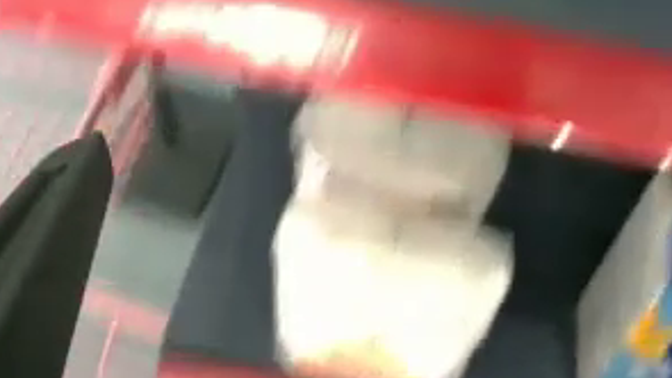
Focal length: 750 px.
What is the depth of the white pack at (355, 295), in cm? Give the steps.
Real span ≈ 15.0 cm
Edge pixels: (277, 276), (487, 329)
Apparent span = √((487 - 277)² + (329 - 276)²) = 217 px
Distance = focal length · real span / apparent span = 750 · 15.0 / 217 = 51.8 cm
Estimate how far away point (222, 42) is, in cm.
29.3
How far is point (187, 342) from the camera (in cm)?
61.6
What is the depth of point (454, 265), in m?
0.511
